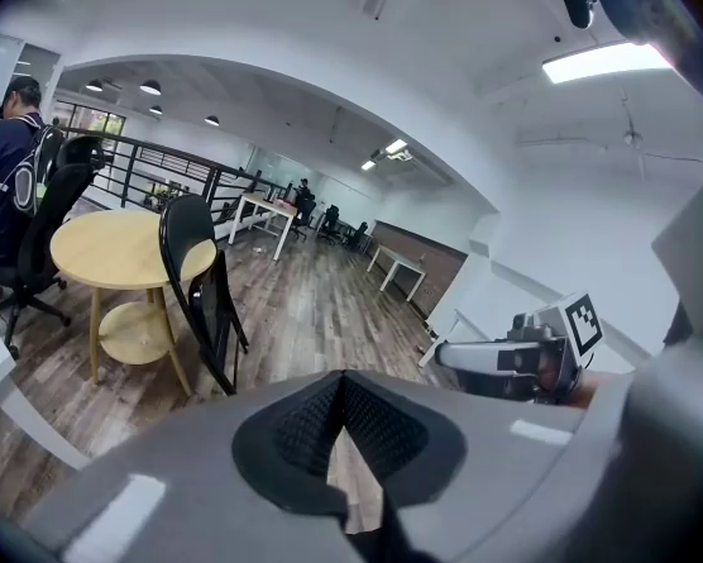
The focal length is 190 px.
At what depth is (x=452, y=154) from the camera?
1881mm

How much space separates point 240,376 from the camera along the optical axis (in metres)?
0.948

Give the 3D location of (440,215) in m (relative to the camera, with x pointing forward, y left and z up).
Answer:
(3.934, -2.002, 1.460)

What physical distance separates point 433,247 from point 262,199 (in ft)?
11.195

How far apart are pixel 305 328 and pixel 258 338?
47.3 centimetres

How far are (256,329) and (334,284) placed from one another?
5.753 ft

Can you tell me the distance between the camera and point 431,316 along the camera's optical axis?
311.2cm

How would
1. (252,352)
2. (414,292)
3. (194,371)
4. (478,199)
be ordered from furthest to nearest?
(414,292) > (478,199) > (252,352) > (194,371)

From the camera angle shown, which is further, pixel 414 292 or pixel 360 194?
pixel 360 194

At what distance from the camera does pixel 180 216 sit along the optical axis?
0.415 metres

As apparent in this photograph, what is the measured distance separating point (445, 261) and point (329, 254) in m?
2.594

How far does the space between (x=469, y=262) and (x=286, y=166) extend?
243.96 inches

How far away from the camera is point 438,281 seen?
3.481m

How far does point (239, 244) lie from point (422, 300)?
134.78 inches

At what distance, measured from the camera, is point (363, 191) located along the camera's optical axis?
242.44 inches

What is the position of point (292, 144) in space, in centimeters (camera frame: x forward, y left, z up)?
(526.5, 189.0, 450.1)

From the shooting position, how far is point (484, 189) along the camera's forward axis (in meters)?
2.088

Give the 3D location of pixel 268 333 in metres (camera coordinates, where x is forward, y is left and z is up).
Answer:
(1.376, 0.640, -0.407)

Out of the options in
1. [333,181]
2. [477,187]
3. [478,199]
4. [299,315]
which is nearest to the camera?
[299,315]

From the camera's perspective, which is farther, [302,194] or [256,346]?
[302,194]

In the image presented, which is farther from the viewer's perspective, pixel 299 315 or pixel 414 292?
pixel 414 292

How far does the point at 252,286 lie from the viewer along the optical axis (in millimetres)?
1805

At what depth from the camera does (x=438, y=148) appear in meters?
1.830
